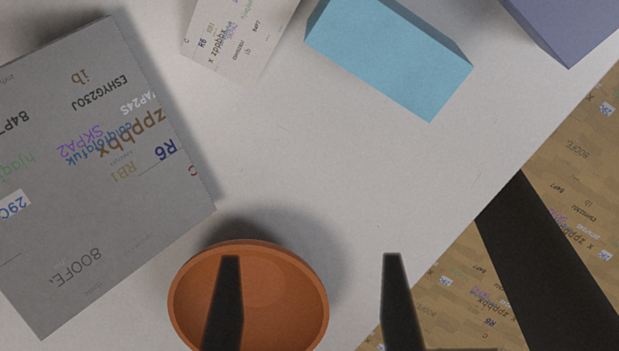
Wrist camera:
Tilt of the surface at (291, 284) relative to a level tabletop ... 32°
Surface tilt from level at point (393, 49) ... 0°
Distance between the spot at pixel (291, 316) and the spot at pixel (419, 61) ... 21.1 cm
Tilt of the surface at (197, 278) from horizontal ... 42°
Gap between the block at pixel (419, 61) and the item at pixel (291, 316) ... 12.0 cm
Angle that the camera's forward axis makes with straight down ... 27°
